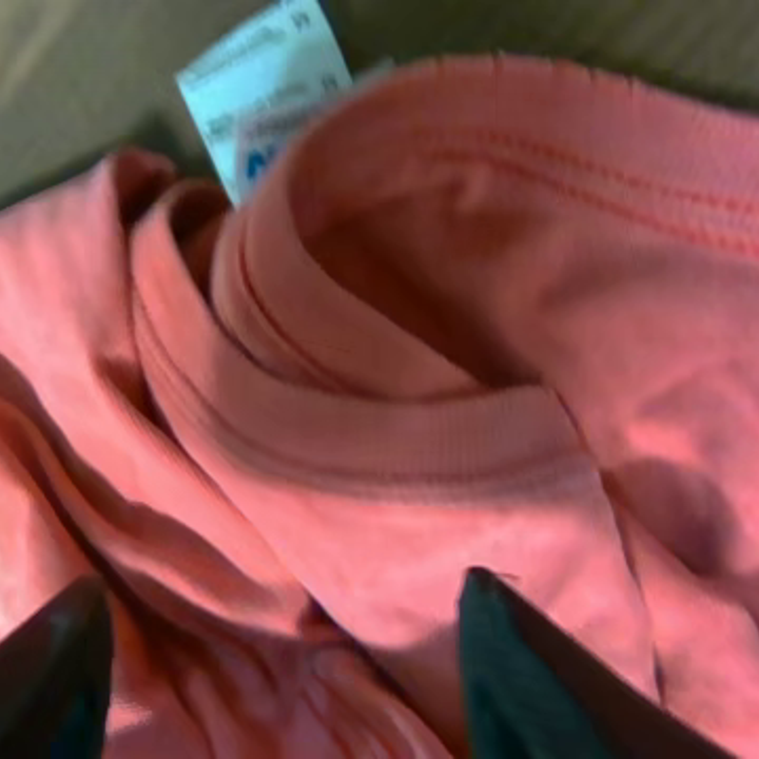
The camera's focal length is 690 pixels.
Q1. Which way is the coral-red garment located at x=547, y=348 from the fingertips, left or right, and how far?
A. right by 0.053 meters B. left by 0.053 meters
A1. A.

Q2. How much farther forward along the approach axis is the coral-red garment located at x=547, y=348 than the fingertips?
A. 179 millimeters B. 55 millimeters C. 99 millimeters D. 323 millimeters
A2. B.

